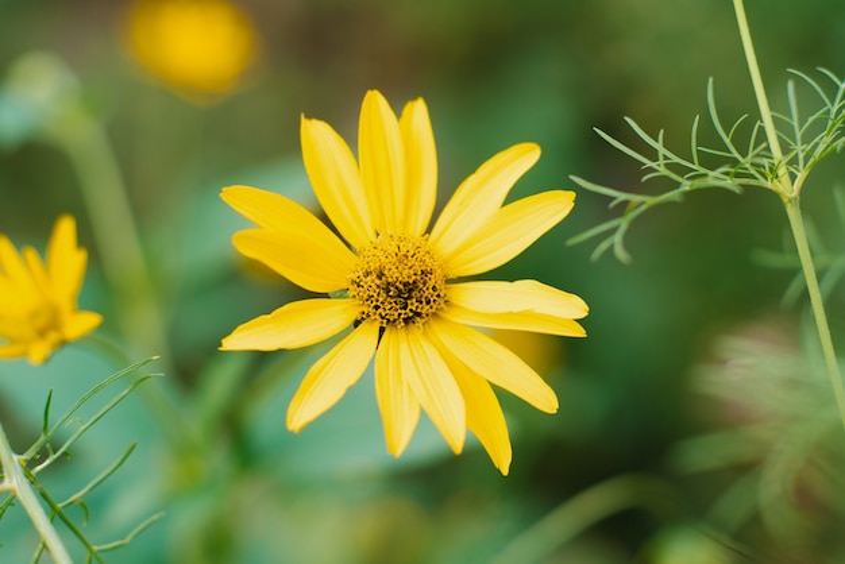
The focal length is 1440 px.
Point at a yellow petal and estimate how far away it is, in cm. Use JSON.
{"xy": [514, 321], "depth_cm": 20.5}
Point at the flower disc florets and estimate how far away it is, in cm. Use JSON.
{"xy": [398, 281], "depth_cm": 21.6}
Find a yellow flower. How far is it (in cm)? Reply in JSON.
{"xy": [405, 279], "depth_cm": 21.7}
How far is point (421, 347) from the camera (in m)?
0.213
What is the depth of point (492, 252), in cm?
21.6
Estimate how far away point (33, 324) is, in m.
0.234
